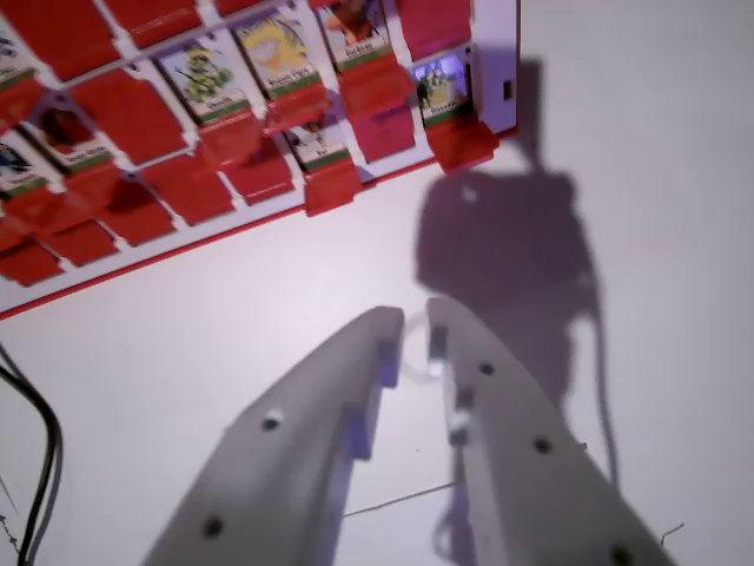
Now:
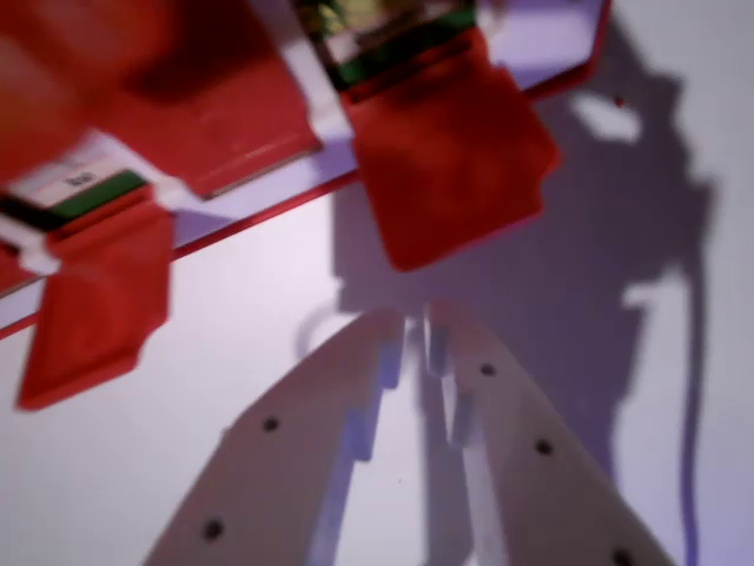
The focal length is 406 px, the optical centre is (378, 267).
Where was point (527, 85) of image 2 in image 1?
[495, 132]
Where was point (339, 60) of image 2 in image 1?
[425, 118]
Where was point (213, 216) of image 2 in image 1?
[367, 172]
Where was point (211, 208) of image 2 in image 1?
[368, 167]
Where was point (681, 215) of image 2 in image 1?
[569, 198]
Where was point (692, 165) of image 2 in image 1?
[571, 175]
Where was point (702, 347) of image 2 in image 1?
[589, 269]
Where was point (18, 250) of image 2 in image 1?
[290, 174]
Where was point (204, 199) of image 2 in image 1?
[367, 162]
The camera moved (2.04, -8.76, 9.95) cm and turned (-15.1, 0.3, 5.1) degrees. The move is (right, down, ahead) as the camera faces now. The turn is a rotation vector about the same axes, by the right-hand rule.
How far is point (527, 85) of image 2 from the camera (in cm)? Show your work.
In image 1: (495, 132)
Lens distortion: small
Corrected for the turn = (495, 132) rotated by (15.1, -0.3, -5.1) degrees = (490, -13)
Disparity in y = -13 - 85 = -98 px
Pixels from centre = -13 - 267 = -280 px
Depth = (focal length * move down - pixels from centre * move ahead) / disparity = (406 * (-8.76) - (-280) * 9.95) / (-98) = (-3556.56 - (-2786)) / (-98) = -770.56 / (-98) = 7.9 cm
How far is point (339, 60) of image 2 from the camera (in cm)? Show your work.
In image 1: (425, 118)
Lens distortion: small
Corrected for the turn = (425, 118) rotated by (15.1, -0.3, -5.1) degrees = (409, -24)
Disparity in y = -24 - 60 = -84 px
Pixels from centre = -24 - 267 = -291 px
Depth = (focal length * move down - pixels from centre * move ahead) / disparity = (406 * (-8.76) - (-291) * 9.95) / (-84) = (-3556.56 - (-2895.45)) / (-84) = -661.11 / (-84) = 7.9 cm
